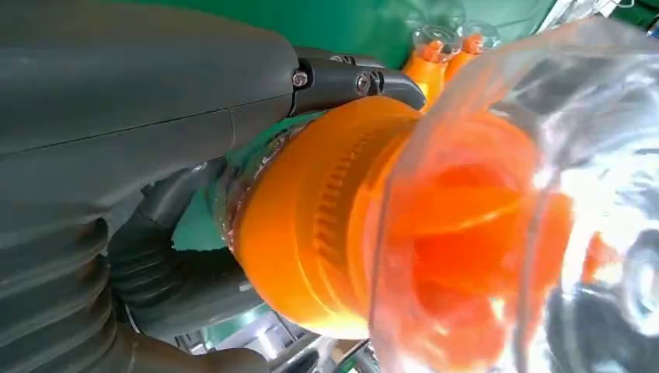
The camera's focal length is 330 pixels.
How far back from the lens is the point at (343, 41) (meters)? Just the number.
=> 0.362
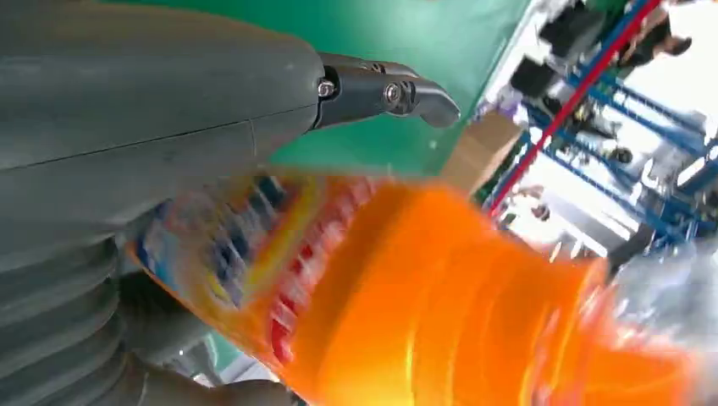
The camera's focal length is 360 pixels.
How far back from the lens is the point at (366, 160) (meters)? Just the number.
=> 0.644
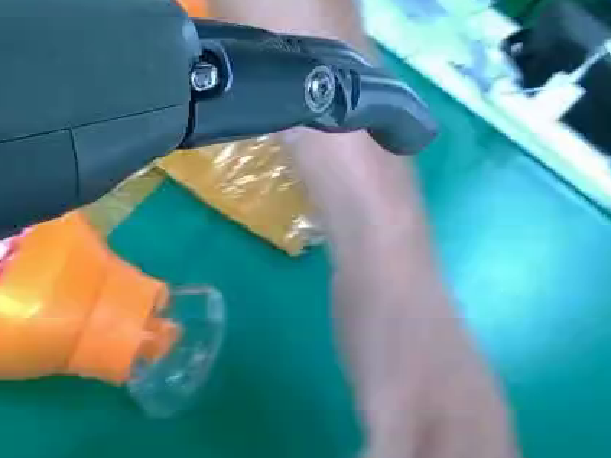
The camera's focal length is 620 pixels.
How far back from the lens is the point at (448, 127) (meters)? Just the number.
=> 0.671
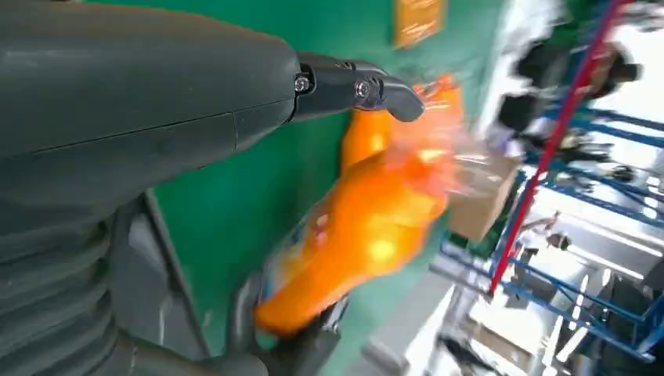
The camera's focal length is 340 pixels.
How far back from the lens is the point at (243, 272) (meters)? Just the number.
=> 0.389
